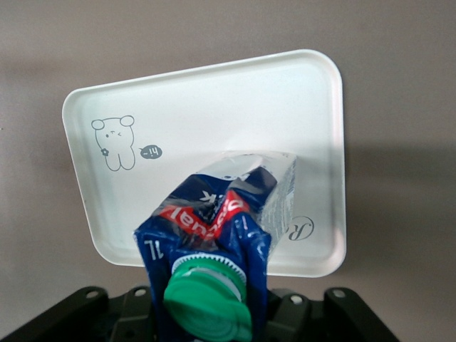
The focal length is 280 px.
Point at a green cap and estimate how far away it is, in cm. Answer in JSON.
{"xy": [204, 296], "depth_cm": 9.0}
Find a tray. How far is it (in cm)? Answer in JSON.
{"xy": [141, 133], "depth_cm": 31.2}
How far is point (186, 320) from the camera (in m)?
0.09
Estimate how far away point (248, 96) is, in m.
0.27
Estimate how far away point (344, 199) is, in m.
0.26
